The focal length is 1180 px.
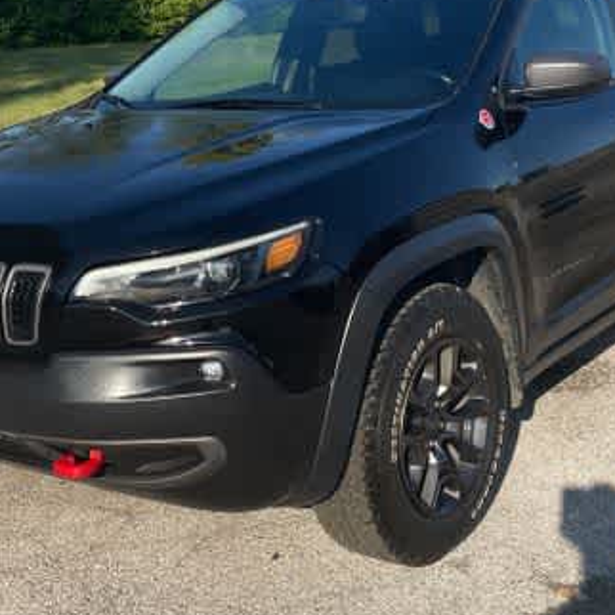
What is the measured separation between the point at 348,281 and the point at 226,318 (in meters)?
0.36

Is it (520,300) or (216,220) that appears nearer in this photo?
(216,220)

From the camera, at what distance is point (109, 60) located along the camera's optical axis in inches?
1040

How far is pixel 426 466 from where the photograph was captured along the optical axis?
3409 millimetres

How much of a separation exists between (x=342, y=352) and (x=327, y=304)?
133 millimetres

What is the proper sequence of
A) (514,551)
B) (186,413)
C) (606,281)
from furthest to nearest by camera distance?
(606,281) > (514,551) > (186,413)

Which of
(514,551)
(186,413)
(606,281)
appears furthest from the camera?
(606,281)

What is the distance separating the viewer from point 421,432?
133 inches

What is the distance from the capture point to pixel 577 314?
4.13m

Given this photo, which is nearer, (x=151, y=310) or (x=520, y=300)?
(x=151, y=310)

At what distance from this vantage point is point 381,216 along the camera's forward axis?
318 cm

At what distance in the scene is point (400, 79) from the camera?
3897mm

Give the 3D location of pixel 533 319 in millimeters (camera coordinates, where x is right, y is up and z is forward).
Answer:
(735, -39, 3837)

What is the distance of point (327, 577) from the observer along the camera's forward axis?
343 cm

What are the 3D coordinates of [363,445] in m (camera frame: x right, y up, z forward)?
(0.15, -0.37, 3.14)

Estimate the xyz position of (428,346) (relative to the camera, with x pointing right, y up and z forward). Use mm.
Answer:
(340, -109, 3312)

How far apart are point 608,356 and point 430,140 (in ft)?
7.03

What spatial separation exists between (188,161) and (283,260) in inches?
23.5

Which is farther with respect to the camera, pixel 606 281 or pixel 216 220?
pixel 606 281

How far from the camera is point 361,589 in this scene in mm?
3364

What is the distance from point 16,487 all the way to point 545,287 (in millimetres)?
1927

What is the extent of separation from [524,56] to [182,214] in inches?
61.8

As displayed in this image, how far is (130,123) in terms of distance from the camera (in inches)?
162
